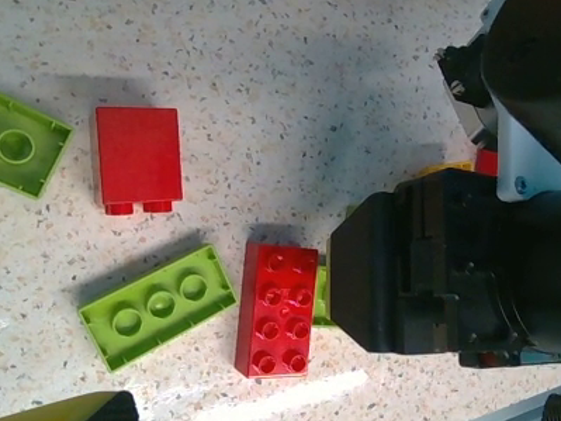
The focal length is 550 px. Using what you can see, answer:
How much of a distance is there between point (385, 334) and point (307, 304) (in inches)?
2.96

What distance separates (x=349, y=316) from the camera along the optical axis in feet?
0.70

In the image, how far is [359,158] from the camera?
302 millimetres

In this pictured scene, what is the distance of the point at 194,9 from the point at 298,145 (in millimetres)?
83

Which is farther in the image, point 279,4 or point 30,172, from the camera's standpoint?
point 279,4

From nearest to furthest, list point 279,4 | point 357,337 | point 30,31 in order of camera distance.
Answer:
point 357,337, point 30,31, point 279,4

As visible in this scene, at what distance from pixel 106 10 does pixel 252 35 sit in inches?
2.70

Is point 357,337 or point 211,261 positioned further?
point 211,261

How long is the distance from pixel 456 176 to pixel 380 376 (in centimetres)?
17.0

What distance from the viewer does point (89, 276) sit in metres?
0.25

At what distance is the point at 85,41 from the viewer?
9.72 inches

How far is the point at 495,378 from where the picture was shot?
1.135 feet

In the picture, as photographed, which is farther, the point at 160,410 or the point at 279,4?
the point at 279,4

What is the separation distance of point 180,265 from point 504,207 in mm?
145

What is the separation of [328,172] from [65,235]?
0.13 metres

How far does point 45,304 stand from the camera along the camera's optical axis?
0.24 m

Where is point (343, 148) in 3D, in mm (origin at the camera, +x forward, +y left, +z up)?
(299, -35, 34)

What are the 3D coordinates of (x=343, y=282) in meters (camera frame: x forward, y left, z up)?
(0.221, -0.026, -0.029)

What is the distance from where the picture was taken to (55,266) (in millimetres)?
243

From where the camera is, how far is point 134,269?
0.26 metres

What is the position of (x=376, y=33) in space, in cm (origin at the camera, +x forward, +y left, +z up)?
(30.6, -5.4, 10.0)

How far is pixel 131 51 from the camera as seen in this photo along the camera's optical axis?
0.26m

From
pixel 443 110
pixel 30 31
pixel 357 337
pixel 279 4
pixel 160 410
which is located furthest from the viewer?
pixel 443 110
